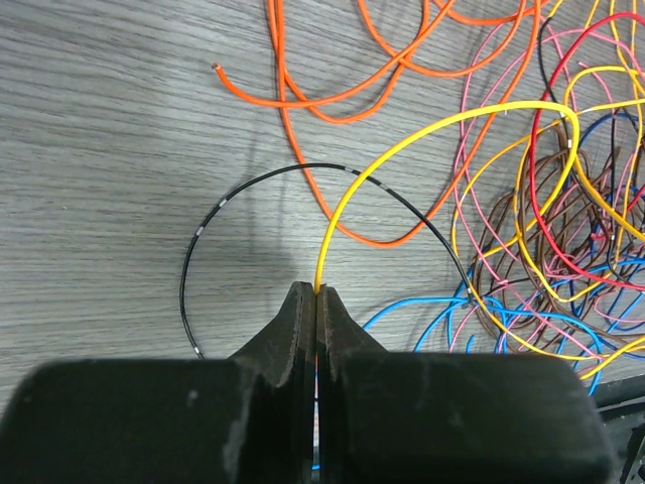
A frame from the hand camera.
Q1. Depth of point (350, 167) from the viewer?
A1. 6.2 inches, roughly.

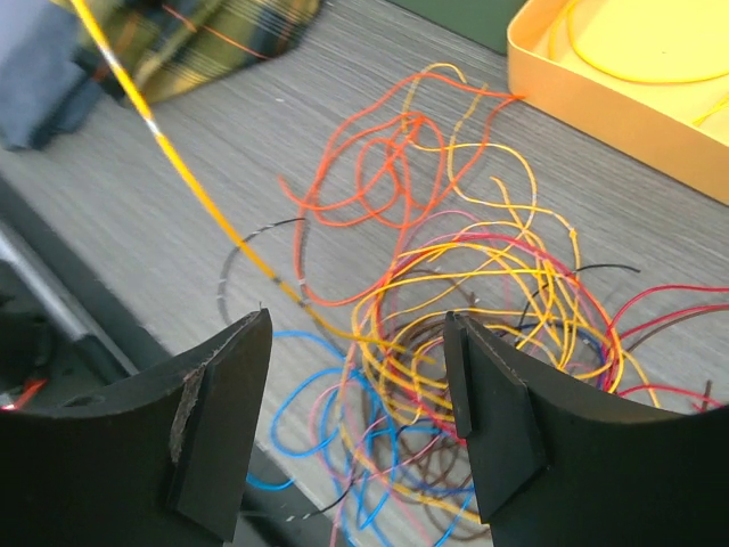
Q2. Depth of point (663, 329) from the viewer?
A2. 10.5 inches, roughly.

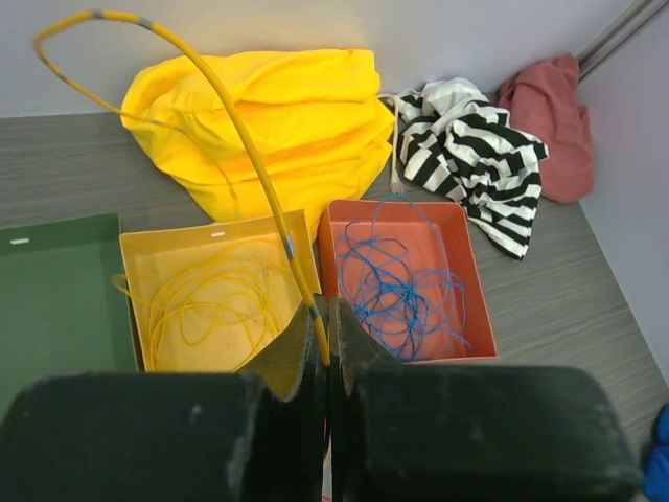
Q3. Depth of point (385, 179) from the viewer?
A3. 22.8 inches, roughly.

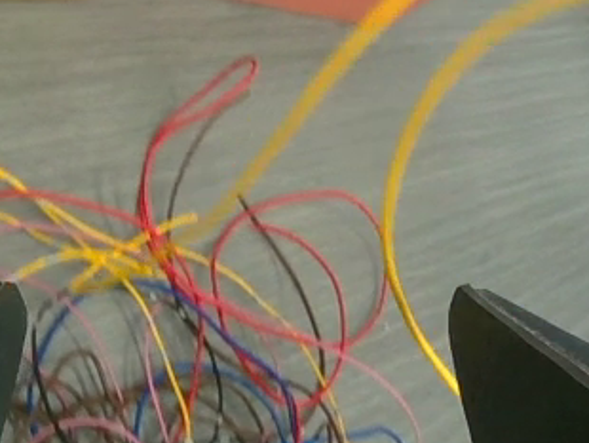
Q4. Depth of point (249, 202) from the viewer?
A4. 13.3 inches, roughly.

